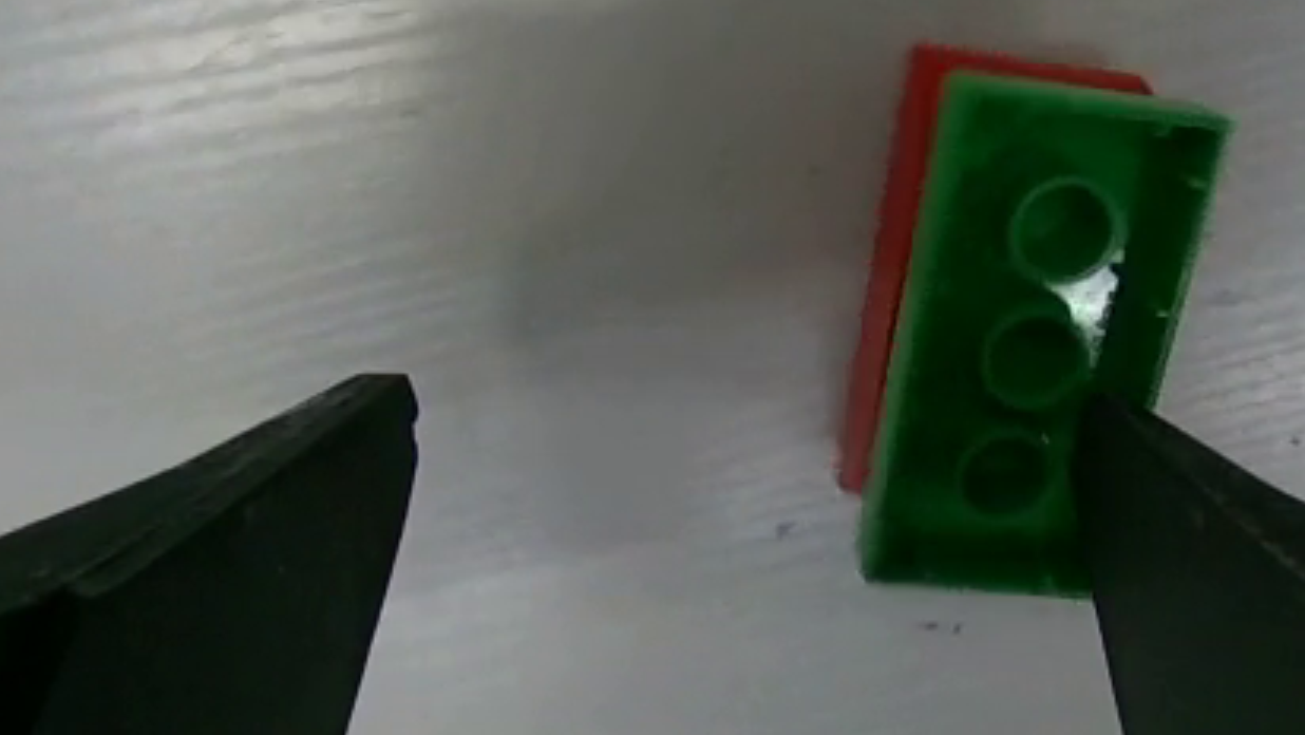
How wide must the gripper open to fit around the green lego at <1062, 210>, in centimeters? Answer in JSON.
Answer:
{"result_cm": 3.3}
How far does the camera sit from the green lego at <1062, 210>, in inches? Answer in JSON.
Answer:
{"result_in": 5.8}
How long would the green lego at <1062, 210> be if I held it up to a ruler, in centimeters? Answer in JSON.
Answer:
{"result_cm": 6.5}
